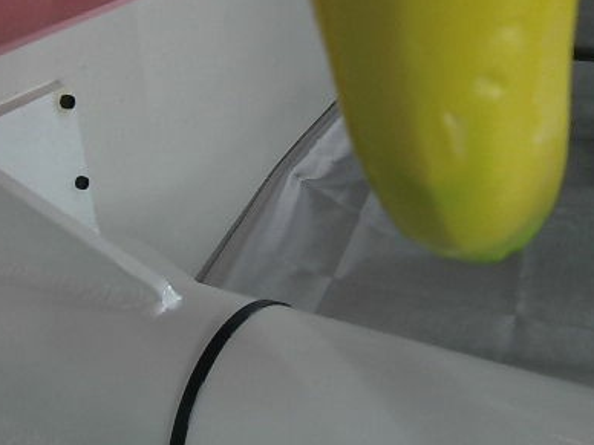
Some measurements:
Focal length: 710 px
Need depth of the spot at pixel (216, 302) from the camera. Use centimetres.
35.2cm

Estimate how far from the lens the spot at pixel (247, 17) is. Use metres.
0.715m

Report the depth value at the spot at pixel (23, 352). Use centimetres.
35.0cm

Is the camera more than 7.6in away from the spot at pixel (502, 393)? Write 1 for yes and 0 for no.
1

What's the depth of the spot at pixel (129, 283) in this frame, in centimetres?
34.8cm

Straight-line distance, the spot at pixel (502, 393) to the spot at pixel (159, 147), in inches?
15.9in

